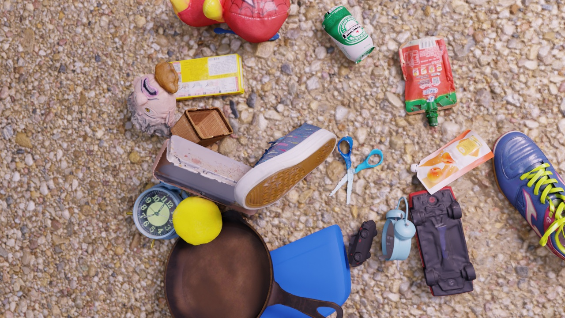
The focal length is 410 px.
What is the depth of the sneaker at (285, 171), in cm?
70.5
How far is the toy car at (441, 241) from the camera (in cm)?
71.0
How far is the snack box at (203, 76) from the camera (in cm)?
80.3
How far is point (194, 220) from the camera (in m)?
0.737
